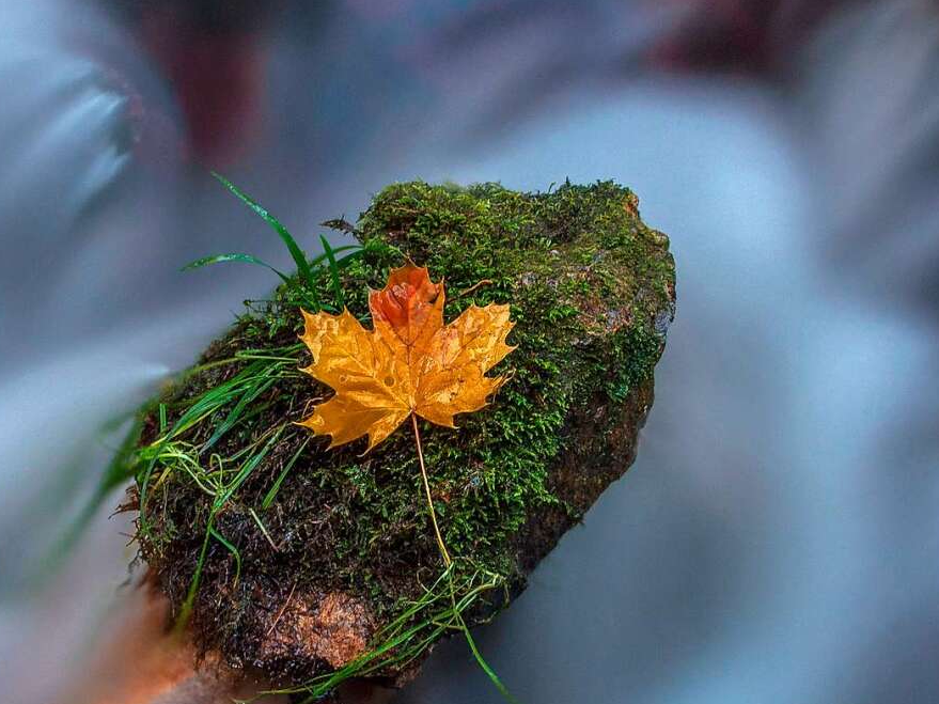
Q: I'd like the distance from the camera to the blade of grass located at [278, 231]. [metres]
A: 0.567
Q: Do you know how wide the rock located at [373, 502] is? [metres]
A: 0.183
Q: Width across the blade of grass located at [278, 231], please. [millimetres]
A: 4
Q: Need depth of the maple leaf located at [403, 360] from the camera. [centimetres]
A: 54.1
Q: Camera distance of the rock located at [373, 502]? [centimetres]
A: 55.0
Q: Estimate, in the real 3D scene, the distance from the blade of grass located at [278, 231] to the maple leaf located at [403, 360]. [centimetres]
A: 9.2
